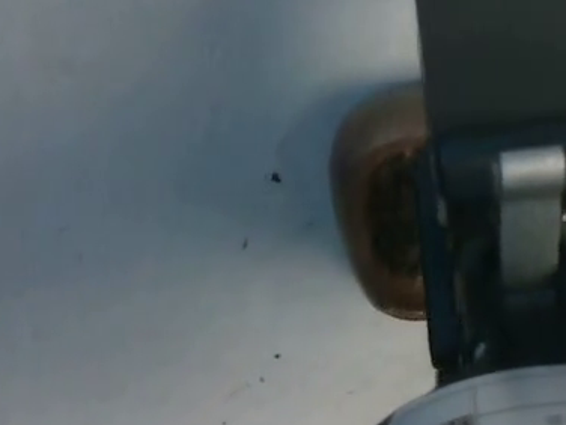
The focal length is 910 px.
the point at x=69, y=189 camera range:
11.3 in
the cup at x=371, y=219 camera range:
10.9 in
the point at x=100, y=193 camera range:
11.4 in
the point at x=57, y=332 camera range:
13.1 in
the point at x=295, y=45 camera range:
10.1 in
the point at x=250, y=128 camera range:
10.8 in
